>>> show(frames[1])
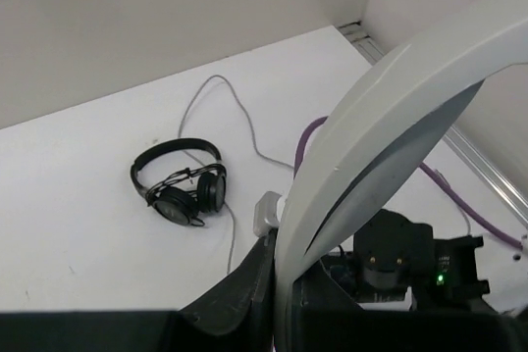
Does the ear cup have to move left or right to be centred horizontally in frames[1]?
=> Right
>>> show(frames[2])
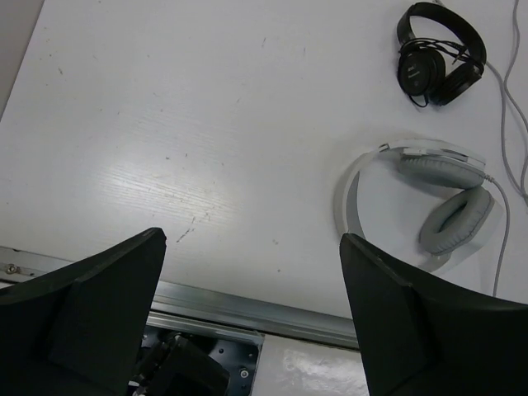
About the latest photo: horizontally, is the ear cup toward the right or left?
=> Right
